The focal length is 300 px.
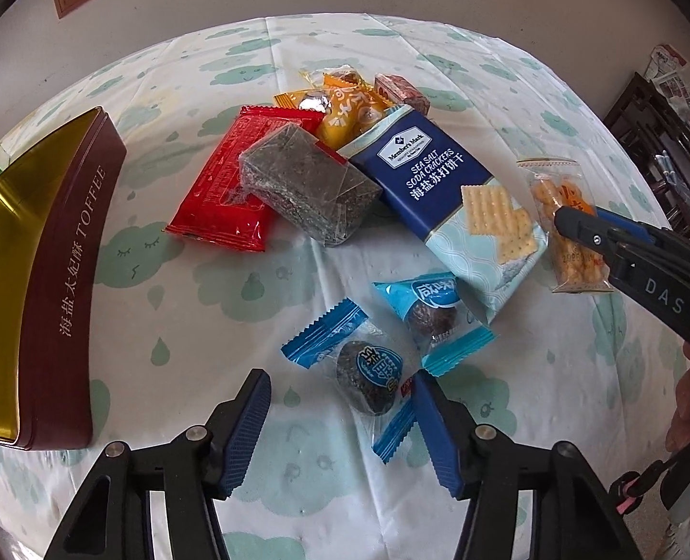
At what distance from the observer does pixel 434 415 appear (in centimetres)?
8.5

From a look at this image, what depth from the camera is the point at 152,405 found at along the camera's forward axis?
11.0cm

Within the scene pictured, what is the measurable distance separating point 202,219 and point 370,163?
93 mm

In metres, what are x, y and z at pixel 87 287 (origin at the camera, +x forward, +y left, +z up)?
(0.126, 0.152, -0.001)

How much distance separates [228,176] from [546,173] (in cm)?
19.7

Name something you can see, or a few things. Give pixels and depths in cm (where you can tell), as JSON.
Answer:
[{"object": "open toffee tin", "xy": [63, 281]}, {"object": "table", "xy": [200, 309], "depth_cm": 13.3}, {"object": "small pink-wrapped block", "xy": [401, 91], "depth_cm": 17.4}, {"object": "clear-wrapped dark sesame bar", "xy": [308, 185]}, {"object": "red packet", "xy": [233, 180]}]

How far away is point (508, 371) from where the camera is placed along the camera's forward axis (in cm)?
13.1

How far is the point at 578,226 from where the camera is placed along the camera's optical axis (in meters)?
0.124

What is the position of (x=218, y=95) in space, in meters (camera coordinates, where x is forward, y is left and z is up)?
(0.216, 0.115, 0.172)

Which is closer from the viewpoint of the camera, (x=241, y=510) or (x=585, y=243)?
(x=241, y=510)

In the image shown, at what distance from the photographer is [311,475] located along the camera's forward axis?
0.105 meters

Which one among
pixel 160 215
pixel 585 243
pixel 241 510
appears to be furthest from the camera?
pixel 160 215

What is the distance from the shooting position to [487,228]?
13.1cm

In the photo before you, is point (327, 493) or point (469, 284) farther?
point (469, 284)

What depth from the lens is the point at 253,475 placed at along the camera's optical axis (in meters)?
0.103

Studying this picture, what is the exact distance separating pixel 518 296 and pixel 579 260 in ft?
0.164

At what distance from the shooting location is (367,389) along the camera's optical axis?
106mm

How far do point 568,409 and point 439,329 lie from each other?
10.8 centimetres
